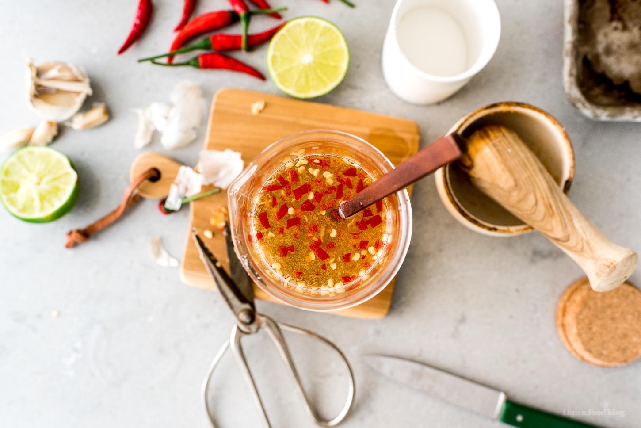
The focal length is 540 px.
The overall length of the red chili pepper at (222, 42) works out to 4 inches.
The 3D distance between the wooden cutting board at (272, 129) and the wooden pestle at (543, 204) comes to 6 inches.
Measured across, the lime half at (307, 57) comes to 2 inches.
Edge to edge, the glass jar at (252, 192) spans 4 inches.
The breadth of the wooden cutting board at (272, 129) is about 6 inches.
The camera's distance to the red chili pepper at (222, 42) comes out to 13 inches.
